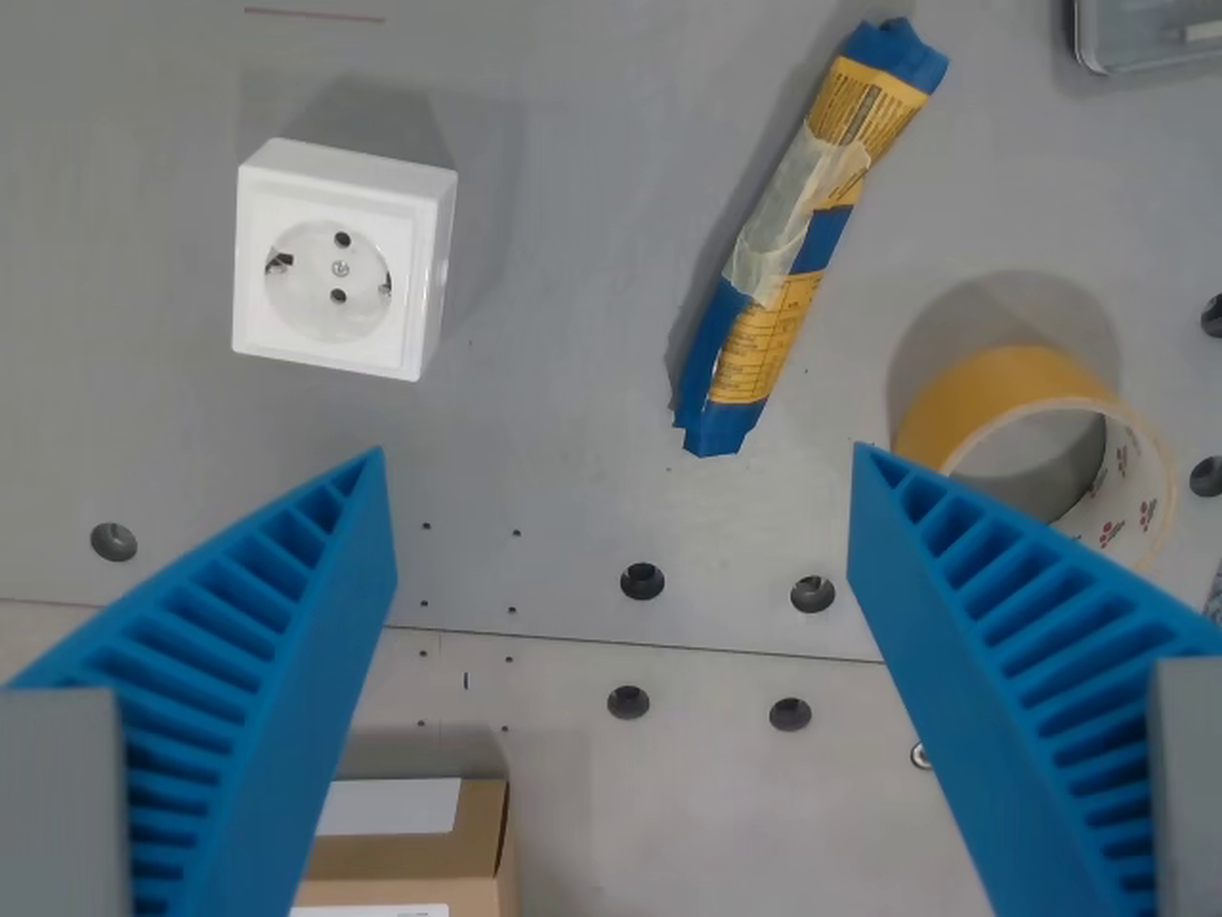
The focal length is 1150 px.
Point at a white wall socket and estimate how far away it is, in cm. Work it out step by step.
Location: (340, 258)
Edges: (322, 364), (354, 151)
Size in the image = sqrt((354 - 322)**2 + (364 - 151)**2) = 215 px
Real size ~ 7.4 cm
Distance from the camera = focal length * real size / size in the image = 1150 * 7.4 / 215 = 39.6 cm
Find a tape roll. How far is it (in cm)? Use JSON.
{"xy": [999, 386], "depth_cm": 40.6}
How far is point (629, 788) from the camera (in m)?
0.520
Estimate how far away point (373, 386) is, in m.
0.435
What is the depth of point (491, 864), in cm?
46.2
